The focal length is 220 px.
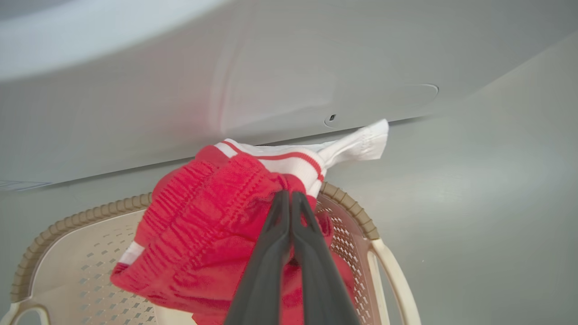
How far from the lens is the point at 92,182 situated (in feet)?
0.80

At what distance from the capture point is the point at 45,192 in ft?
0.78

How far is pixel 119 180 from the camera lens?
0.25 metres

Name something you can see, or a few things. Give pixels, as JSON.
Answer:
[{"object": "clothes", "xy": [202, 225]}, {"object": "cream basket", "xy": [86, 257]}]

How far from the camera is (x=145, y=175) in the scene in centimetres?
25.1
